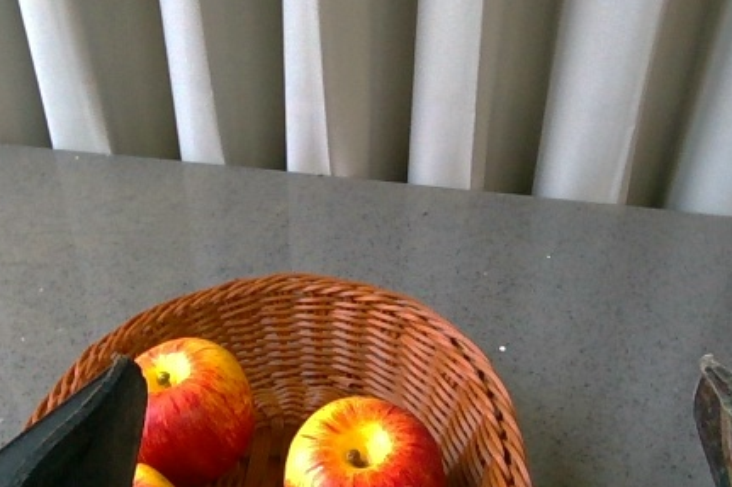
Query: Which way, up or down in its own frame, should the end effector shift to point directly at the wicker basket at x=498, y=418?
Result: Shift down.
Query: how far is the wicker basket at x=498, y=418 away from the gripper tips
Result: 0.239 m away.
